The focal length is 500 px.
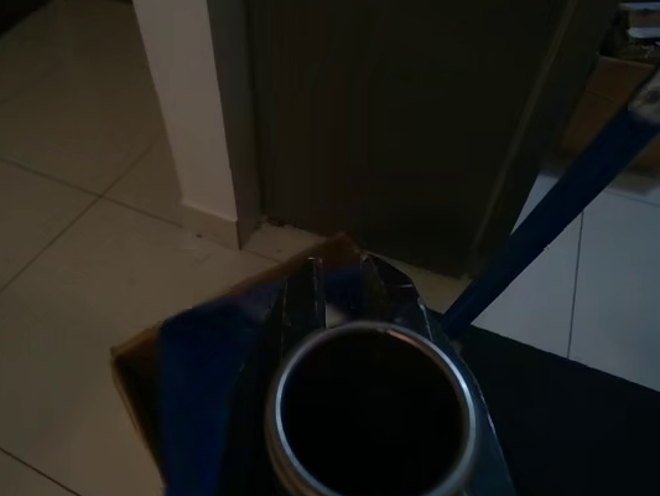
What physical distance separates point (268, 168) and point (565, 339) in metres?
0.672

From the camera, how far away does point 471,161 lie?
2.666 ft

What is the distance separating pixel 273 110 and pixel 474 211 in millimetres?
400

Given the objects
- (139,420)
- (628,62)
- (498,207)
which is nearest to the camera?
(139,420)

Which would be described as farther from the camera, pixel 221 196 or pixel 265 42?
pixel 221 196

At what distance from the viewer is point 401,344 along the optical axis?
6.6cm

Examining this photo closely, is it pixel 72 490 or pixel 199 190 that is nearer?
pixel 72 490

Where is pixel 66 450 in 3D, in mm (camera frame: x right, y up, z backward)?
(-450, -345, -839)

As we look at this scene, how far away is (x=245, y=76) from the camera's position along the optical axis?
0.835 m

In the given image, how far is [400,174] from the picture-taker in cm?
87.3

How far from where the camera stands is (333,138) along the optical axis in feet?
2.869

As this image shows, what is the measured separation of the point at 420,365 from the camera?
66 mm

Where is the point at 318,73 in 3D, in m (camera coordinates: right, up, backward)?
(-0.018, 0.280, -0.792)

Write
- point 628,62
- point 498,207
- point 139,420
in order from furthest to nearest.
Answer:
point 628,62 > point 498,207 > point 139,420

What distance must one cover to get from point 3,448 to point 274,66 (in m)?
0.792

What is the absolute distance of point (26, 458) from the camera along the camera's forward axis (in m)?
0.827

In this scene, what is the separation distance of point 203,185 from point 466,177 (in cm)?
50.4

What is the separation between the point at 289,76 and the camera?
0.816 metres

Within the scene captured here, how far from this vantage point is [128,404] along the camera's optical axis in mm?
702

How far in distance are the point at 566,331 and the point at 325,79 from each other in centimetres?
67.2

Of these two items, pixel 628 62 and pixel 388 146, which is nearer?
pixel 388 146

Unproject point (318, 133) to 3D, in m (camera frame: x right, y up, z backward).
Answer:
(-0.020, 0.203, -0.878)

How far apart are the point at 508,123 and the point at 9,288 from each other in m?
1.021
